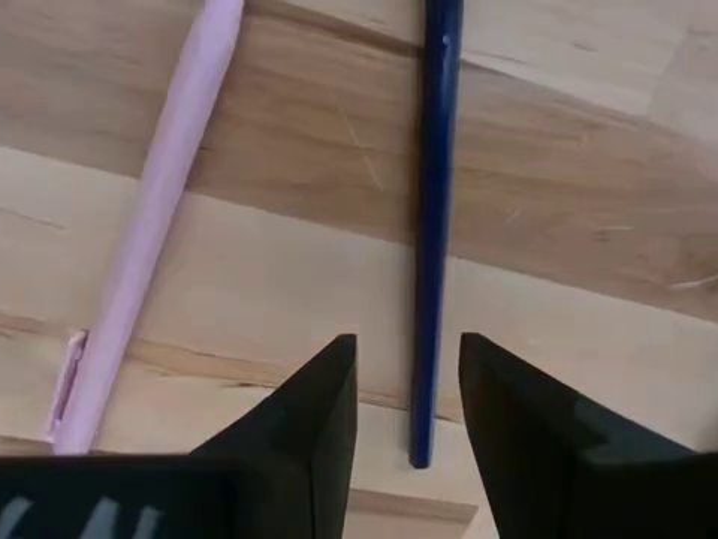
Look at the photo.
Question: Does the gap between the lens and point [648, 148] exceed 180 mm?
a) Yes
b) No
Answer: b

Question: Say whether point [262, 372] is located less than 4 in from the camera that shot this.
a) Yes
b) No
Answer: b

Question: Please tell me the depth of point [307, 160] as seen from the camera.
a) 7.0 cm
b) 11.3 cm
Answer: b

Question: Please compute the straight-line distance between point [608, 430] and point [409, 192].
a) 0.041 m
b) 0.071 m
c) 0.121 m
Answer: b

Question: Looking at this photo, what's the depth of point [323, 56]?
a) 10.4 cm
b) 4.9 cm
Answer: a

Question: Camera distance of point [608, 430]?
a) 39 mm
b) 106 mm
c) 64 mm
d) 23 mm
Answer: c

